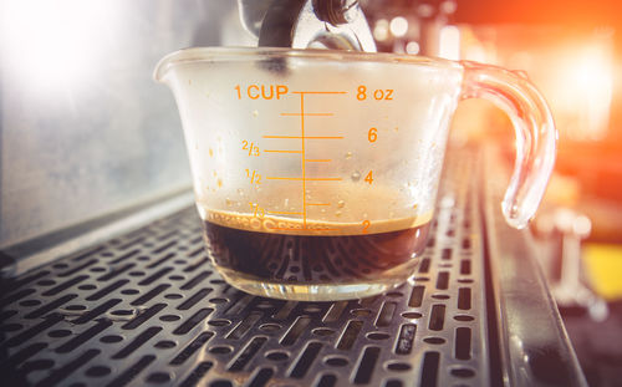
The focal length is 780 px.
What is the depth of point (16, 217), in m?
0.321
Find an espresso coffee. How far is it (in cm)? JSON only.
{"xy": [314, 250], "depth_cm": 25.2}
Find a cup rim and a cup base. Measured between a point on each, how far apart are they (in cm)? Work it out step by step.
Cup rim: at (287, 51), depth ~ 23.8 cm
Cup base: at (309, 288), depth ~ 25.6 cm
Difference across the image ~ 7.5 cm
Depth difference = 25.6 - 23.8 = 1.8 cm
Distance = sqrt(difference across the image**2 + depth difference**2) = sqrt(7.5**2 + 1.8**2) = 7.7 cm
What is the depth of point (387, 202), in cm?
26.0
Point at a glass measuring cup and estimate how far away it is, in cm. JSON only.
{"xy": [334, 159], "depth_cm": 25.4}
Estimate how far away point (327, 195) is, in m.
0.255
